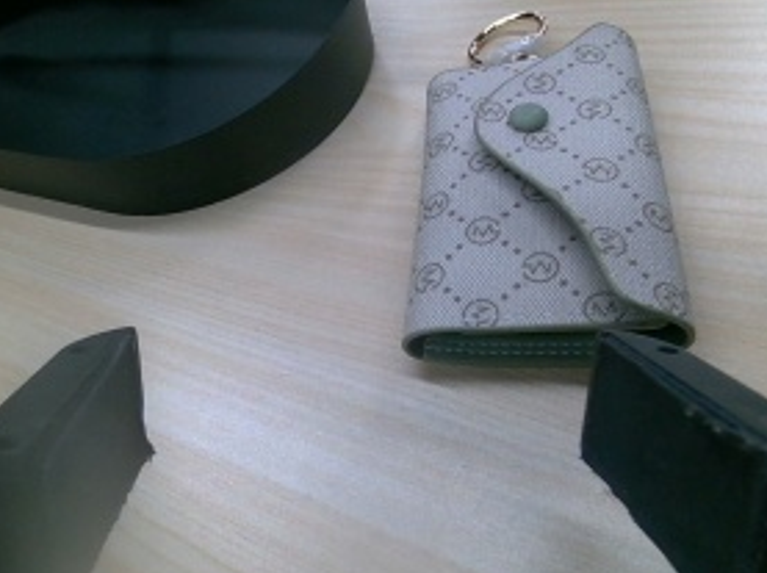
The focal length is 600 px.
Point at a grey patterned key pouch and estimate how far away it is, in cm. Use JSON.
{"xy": [549, 261], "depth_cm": 14.6}
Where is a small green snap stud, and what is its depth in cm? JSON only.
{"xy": [527, 117], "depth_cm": 16.3}
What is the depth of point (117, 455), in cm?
8.8
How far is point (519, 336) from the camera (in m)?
0.149
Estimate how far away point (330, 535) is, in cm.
14.6
